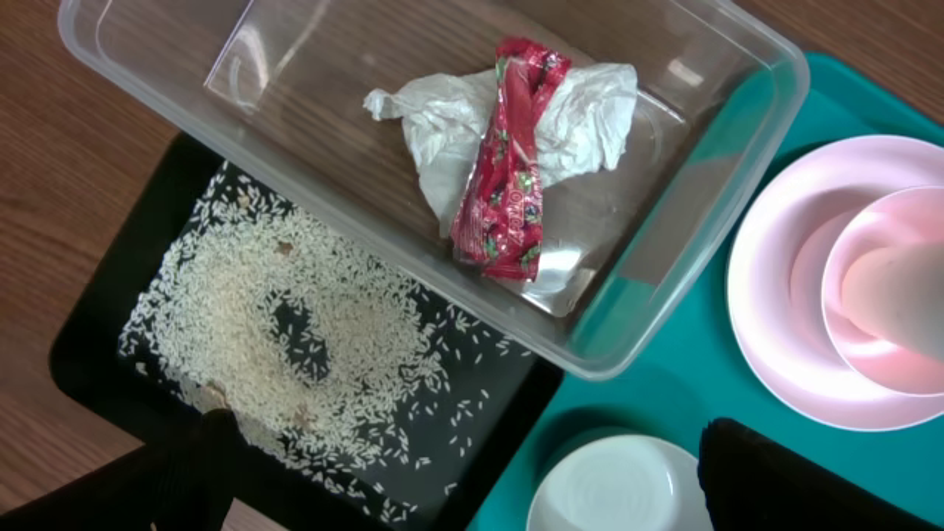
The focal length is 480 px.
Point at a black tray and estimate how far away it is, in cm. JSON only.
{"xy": [96, 378], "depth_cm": 31.3}
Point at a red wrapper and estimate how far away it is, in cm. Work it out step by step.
Position in the image: (496, 233)
Edge pixels: (490, 276), (527, 40)
Size in pixels = sqrt((527 - 490)**2 + (276 - 40)**2) = 239 px
True size ~ 13.3 cm
Depth = focal length * true size / size in pixels = 480 * 13.3 / 239 = 26.7 cm
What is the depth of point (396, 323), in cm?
32.0
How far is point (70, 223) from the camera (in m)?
0.319
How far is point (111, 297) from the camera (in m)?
0.304
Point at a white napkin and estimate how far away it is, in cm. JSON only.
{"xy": [444, 103], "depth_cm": 26.0}
